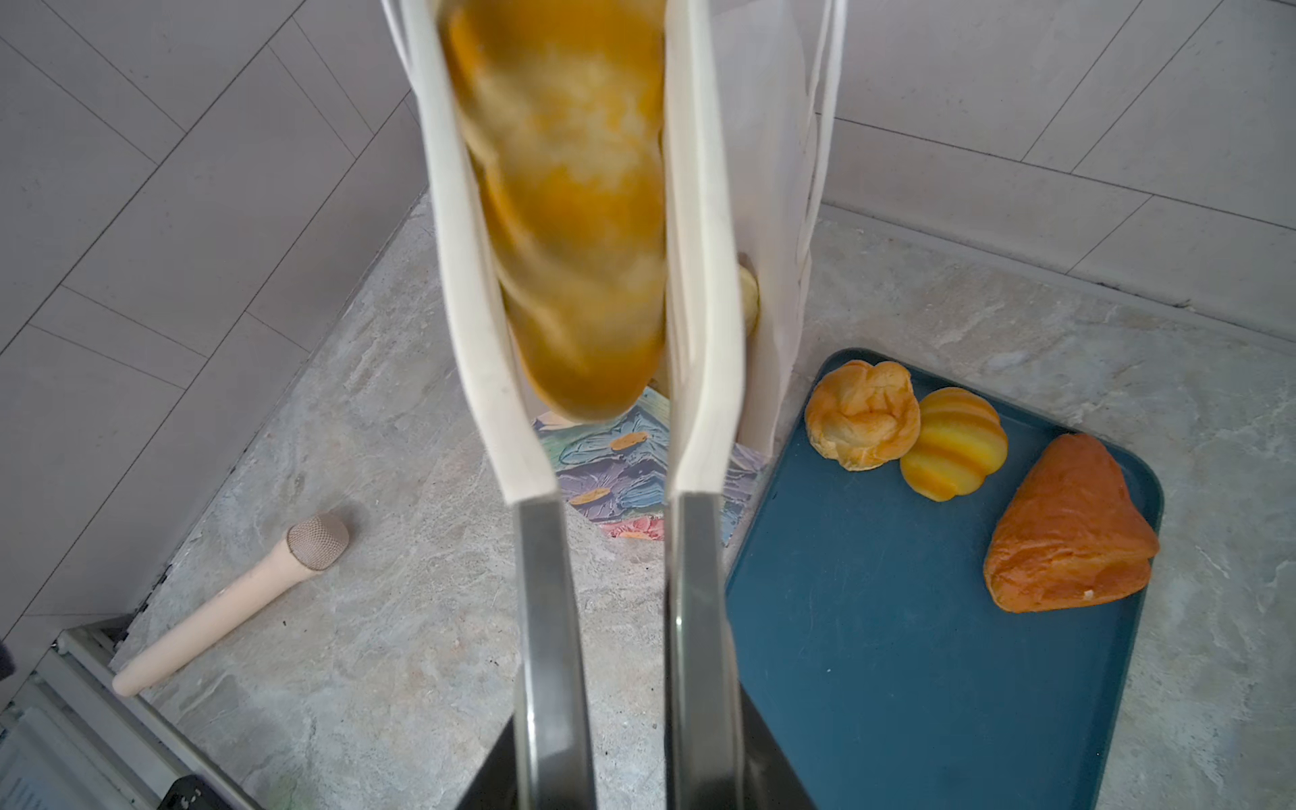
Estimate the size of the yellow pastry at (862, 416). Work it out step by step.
Physical size ≈ 8.2 cm
Edge pixels: (846, 364), (877, 465)
Apparent size = sqrt((877 - 846)^2 + (465 - 364)^2) = 106 px
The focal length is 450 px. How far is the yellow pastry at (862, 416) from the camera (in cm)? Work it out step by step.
Depth = focal length * physical size / apparent size = 450 * 8.2 / 106 = 34.8 cm
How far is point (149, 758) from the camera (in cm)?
41.4
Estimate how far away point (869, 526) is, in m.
0.381
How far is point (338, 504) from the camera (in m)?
0.464
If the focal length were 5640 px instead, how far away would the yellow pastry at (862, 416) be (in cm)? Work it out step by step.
Depth = focal length * physical size / apparent size = 5640 * 8.2 / 106 = 436.3 cm
